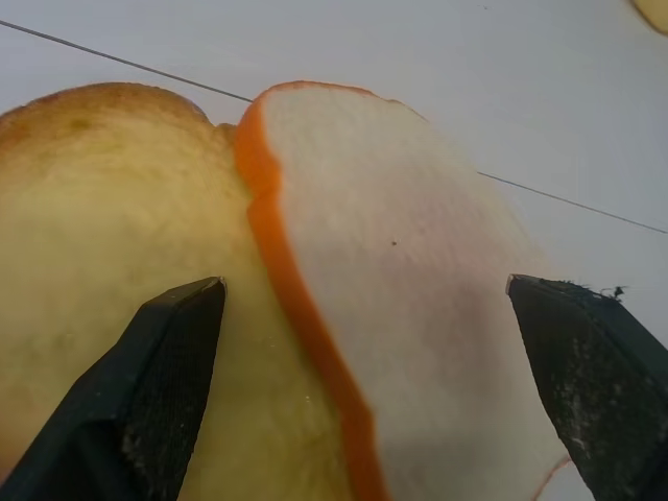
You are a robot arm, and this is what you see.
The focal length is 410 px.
Question: How far does the pale cream square bread slice near (418, 313) lie from the point of view of this shot? [centimeters] Roughly is fine. Digits only.
Answer: 11

Question: Is the spot at (273, 384) nearer the camera than the spot at (615, 474), or is it the reverse?
Answer: spot at (615, 474)

Question: please estimate depth for the darker golden-yellow toasted slice near (115, 261)
[centimeters] Roughly is fine. Digits only.
Answer: 9

